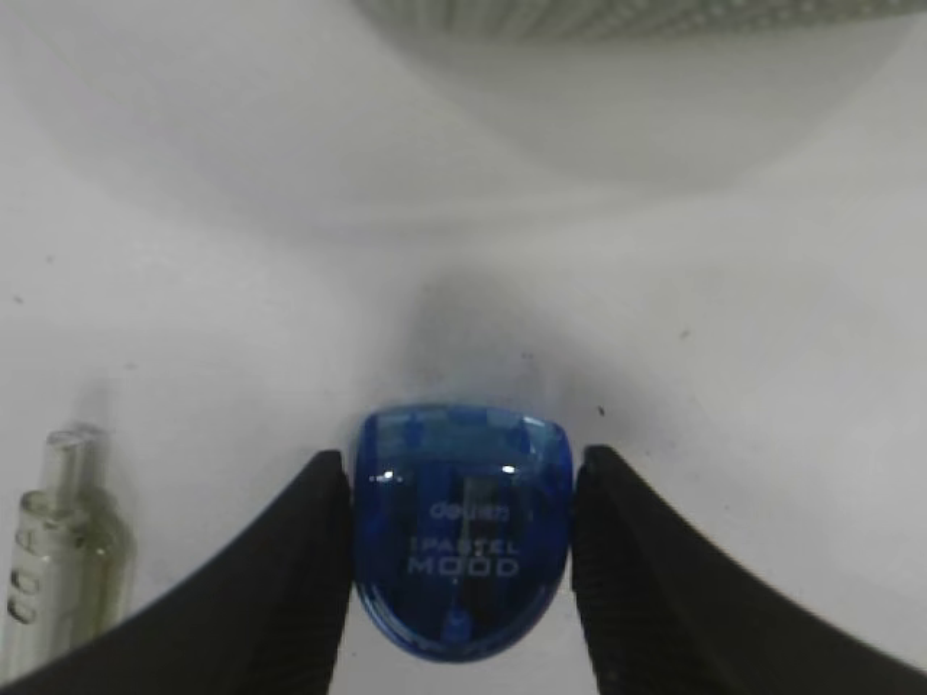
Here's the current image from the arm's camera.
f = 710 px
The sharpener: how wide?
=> 3.4 cm
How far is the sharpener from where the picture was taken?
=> 11.1 cm
